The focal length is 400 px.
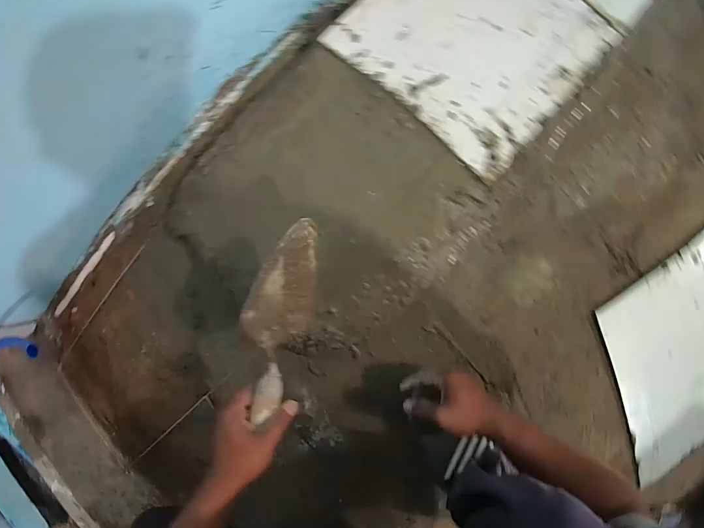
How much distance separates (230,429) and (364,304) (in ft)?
0.886

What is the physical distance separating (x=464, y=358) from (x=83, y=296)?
29.77 inches

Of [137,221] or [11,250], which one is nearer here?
[11,250]

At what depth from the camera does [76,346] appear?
0.745 metres

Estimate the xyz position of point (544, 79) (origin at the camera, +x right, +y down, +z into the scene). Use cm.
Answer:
(30.2, -27.6, 52.0)

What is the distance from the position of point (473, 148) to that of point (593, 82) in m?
0.258

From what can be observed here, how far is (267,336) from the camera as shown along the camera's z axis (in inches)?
18.74

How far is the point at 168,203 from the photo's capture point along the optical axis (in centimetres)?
66.8

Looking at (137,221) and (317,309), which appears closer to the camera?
(317,309)

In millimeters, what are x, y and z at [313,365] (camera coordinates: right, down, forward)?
(-61, 167, 648)

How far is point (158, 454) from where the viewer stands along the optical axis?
72.5 centimetres

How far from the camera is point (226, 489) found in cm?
38.6

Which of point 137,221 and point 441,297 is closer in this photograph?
point 441,297

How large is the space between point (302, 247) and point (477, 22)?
45.2 centimetres

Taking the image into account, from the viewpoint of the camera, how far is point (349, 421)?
0.646 metres

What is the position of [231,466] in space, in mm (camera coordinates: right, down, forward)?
(-130, 230, 401)

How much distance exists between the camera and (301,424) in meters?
0.657

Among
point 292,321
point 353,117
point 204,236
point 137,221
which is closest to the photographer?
point 292,321

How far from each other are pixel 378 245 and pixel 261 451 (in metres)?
0.323

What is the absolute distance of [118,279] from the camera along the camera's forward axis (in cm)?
69.9

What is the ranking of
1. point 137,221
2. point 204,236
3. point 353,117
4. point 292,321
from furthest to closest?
point 137,221, point 204,236, point 353,117, point 292,321

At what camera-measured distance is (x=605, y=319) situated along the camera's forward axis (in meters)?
0.548

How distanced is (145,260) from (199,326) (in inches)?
6.70
